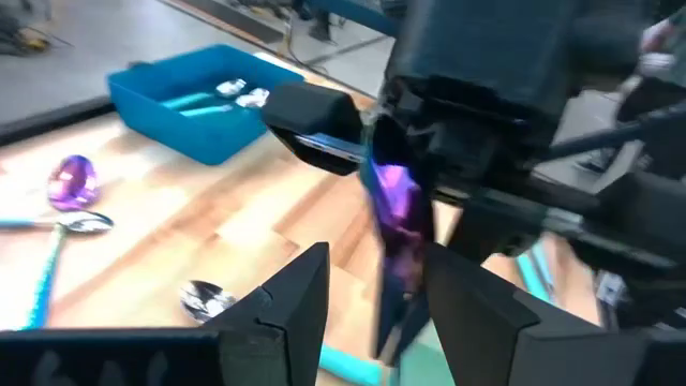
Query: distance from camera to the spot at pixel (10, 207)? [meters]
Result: The depth is 0.350 meters.
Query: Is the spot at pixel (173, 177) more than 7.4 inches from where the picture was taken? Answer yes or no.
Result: Yes.
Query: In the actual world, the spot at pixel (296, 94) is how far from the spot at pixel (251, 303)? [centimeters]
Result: Best guess: 11.7 centimeters.
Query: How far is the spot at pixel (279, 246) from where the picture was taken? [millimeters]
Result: Looks like 398 millimeters.
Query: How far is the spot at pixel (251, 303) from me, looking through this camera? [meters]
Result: I'd estimate 0.067 meters.
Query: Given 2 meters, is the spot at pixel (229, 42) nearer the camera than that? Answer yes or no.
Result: No.
